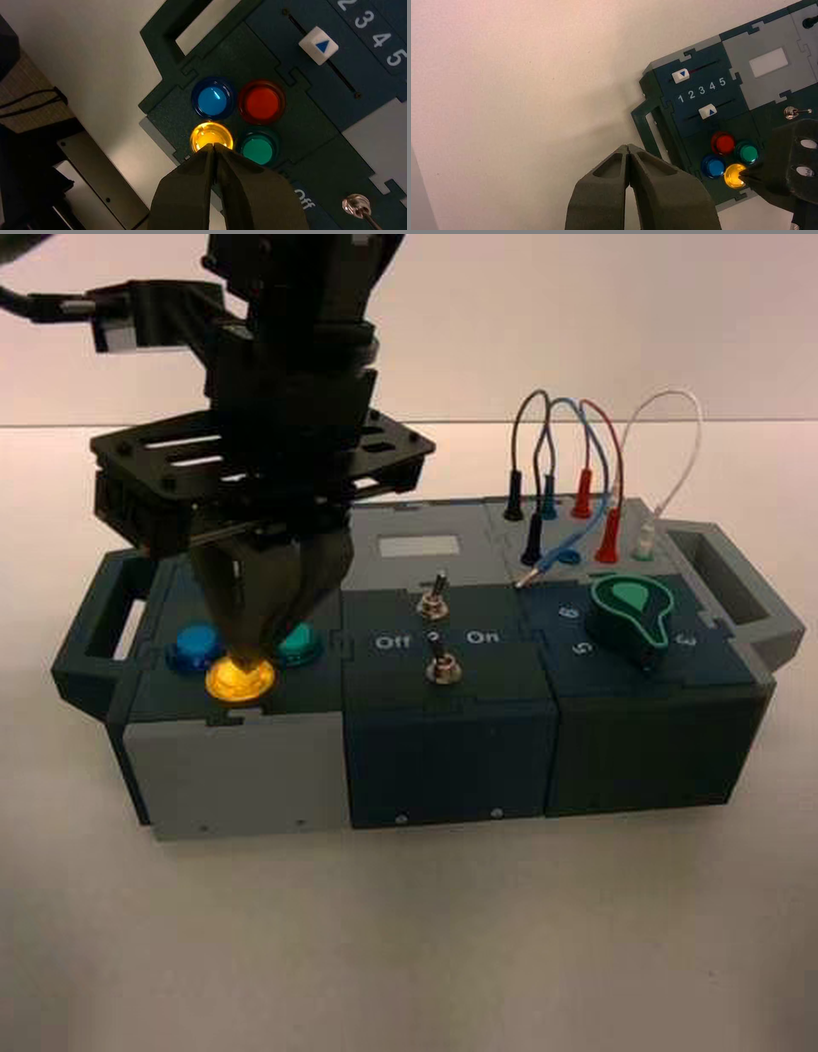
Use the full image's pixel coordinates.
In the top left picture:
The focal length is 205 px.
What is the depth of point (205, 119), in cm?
15.2
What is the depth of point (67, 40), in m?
0.26
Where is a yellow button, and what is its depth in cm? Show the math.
Pixel: (211, 136)
Edge pixels: (190, 137), (231, 134)
Size in pixels = √((231 − 190)² + (137 − 134)²) = 41 px
Real size ≈ 3.1 cm
Depth = focal length × real size ÷ size in pixels = 205 × 3.1 ÷ 41 = 15.5 cm
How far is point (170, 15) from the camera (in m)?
0.14
